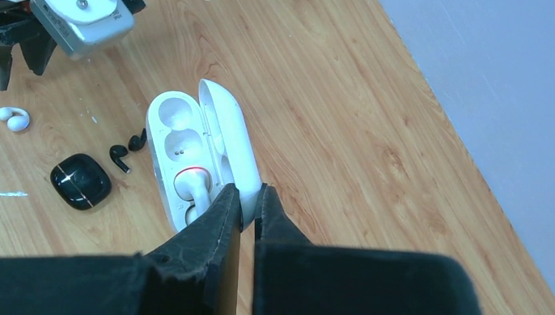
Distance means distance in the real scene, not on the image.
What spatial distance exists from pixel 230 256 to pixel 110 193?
31.2cm

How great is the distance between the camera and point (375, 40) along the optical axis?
0.570 meters

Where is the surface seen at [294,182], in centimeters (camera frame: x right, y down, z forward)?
(2.1, 3.2, 44.6)

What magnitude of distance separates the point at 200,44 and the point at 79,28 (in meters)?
0.263

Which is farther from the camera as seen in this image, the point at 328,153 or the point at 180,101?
the point at 328,153

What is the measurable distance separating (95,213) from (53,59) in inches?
6.83

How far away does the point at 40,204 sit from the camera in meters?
0.323

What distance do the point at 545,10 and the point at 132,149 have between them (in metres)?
0.519

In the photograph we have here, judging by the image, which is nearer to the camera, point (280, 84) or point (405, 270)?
point (405, 270)

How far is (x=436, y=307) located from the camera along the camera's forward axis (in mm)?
32

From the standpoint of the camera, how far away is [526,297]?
0.569 meters

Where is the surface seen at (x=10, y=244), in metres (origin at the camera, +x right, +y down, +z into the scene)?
(-0.247, 0.081, 0.306)

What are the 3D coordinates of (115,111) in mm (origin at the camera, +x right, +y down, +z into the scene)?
(-180, -51, 373)

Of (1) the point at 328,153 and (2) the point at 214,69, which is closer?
(2) the point at 214,69

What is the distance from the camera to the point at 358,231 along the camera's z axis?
46.9 centimetres

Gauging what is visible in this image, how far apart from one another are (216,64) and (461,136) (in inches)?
16.71

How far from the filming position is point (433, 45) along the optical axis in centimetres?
56.3

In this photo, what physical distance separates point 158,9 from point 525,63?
0.489 meters

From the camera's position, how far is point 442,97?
589 millimetres

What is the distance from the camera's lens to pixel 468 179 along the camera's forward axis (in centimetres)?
58.0

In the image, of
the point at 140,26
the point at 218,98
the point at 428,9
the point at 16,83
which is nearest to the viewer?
the point at 218,98

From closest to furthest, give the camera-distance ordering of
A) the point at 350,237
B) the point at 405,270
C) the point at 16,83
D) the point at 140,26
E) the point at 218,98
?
the point at 405,270 → the point at 218,98 → the point at 16,83 → the point at 140,26 → the point at 350,237

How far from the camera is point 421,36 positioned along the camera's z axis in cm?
56.9
